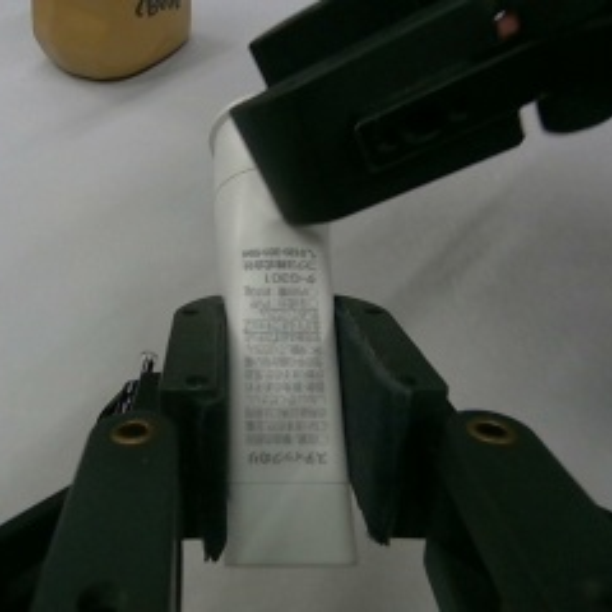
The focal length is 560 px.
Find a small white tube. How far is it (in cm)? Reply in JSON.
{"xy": [289, 503], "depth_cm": 7.9}
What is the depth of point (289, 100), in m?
0.07
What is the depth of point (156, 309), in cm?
18.7
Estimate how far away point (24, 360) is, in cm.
17.4
